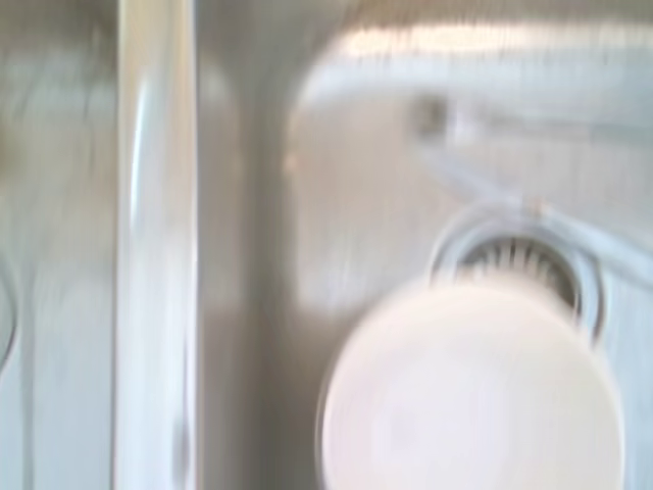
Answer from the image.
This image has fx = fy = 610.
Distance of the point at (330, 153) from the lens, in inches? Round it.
16
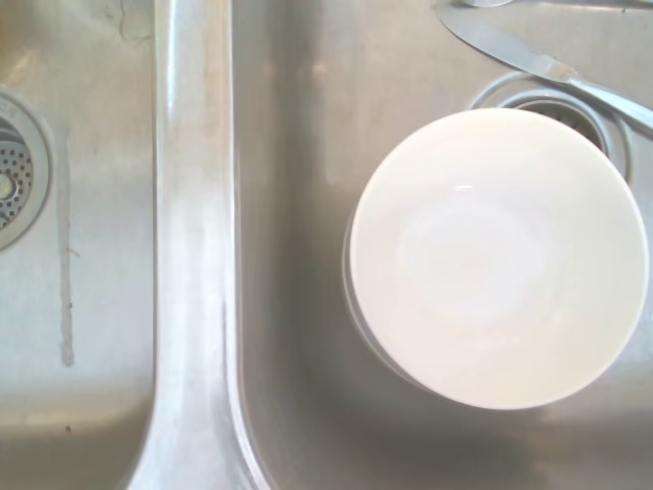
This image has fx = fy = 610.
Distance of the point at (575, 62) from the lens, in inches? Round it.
16
